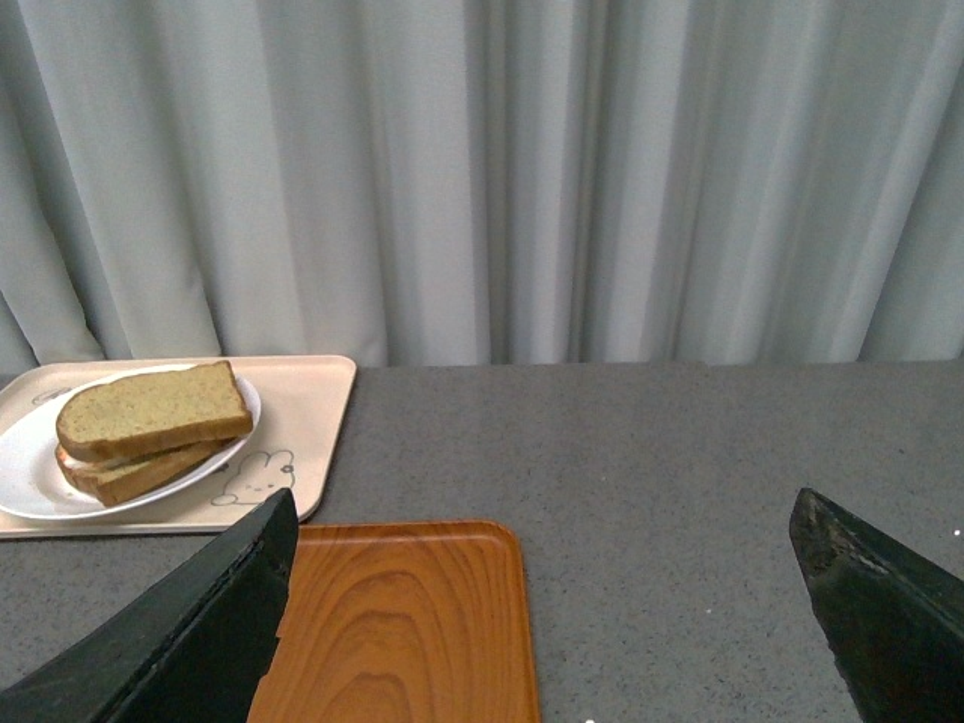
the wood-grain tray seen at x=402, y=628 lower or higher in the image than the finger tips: lower
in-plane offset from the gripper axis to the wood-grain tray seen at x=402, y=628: 62 mm to the left, 282 mm down
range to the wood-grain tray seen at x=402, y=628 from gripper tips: 342 mm
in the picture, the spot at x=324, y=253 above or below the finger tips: above
